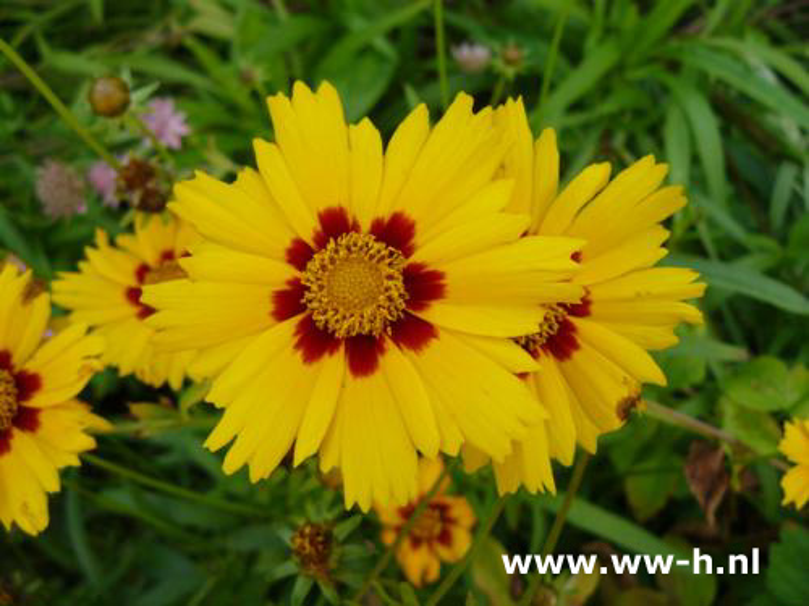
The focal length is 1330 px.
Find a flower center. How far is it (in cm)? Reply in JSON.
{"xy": [355, 286], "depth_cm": 16.3}
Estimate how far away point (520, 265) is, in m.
0.15
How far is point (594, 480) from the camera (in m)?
0.23
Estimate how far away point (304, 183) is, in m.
0.16
